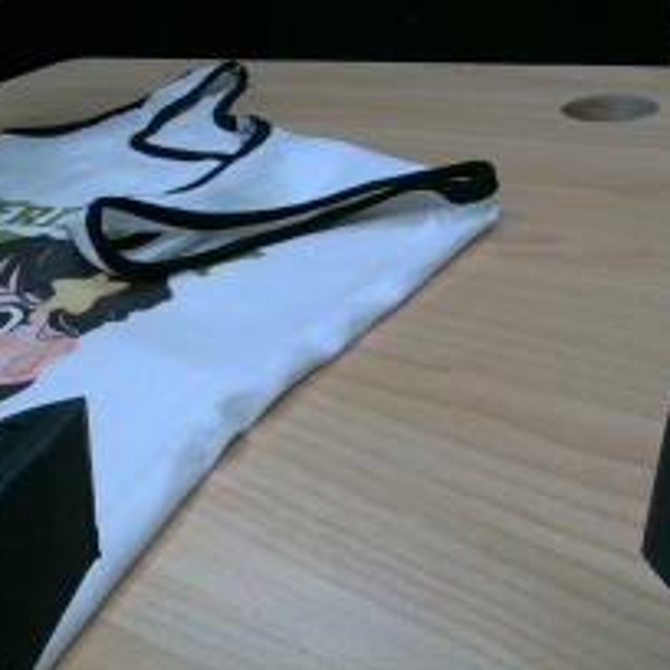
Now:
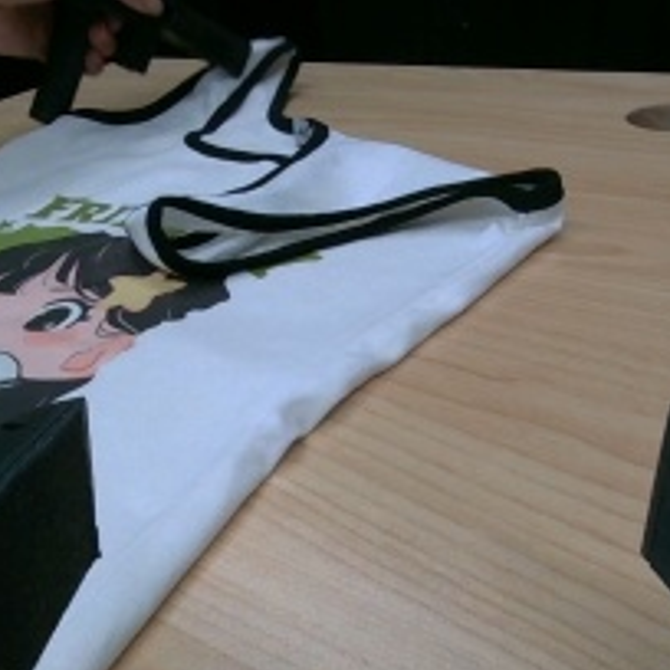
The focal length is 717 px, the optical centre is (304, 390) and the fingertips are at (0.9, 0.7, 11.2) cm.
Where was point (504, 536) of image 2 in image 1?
[441, 523]
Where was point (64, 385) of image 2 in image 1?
[6, 390]
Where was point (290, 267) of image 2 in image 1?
[234, 264]
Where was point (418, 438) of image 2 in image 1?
[357, 429]
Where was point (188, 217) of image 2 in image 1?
[129, 218]
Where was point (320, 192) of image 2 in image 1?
[261, 189]
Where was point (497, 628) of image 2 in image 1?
[432, 611]
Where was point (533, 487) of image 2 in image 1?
[468, 473]
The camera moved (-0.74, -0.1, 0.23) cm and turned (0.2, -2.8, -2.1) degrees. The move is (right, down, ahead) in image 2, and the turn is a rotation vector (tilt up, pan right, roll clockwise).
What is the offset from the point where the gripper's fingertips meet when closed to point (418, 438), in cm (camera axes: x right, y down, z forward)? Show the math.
Match in image 1: (357, 429)
Lens distortion: small
Corrected for the turn = (357, 429) rotated by (-0.2, 2.8, 2.1) degrees = (391, 434)
Disparity in x = 391 - 418 = -27 px
Pixels from centre = 391 - 304 = 87 px
Depth = (focal length × move right - pixels from centre × move ahead) / disparity = (717 × (-0.74) - 87 × 0.23) / (-27) = (-530.58 - 20.01) / (-27) = -550.59 / (-27) = 20.4 cm
Right of the camera = (x - centre x) × depth / focal length = (418 - 304) × 20.4 / 717 = 3.2 cm
Down from the camera = (y - centre y) × depth / focal length = (438 - 390) × 20.4 / 717 = 1.4 cm
Offset = (right, down, depth) - fingertips = (3.2, 1.4, 20.4) - (0.9, 0.7, 11.2) = (2.3, 0.7, 9.2) cm
Would the fingertips close on that exact spot? no
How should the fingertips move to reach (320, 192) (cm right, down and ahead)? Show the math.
Match in image 1: (261, 189)
Lens distortion: small
Corrected for the turn = (261, 189) rotated by (-0.2, 2.8, 2.1) degrees = (303, 191)
Disparity in x = 303 - 320 = -17 px
Pixels from centre = 303 - 304 = -1 px
Depth = (focal length × move right - pixels from centre × move ahead) / disparity = (717 × (-0.74) - (-1) × 0.23) / (-17) = (-530.58 - (-0.23)) / (-17) = -530.35 / (-17) = 31.2 cm
Right of the camera = (x - centre x) × depth / focal length = (320 - 304) × 31.2 / 717 = 0.7 cm
Down from the camera = (y - centre y) × depth / focal length = (192 - 390) × 31.2 / 717 = -8.6 cm
Offset = (right, down, depth) - fingertips = (0.7, -8.6, 31.2) - (0.9, 0.7, 11.2) = (-0.2, -9.3, 20.0) cm
Would the fingertips close on that exact spot? no
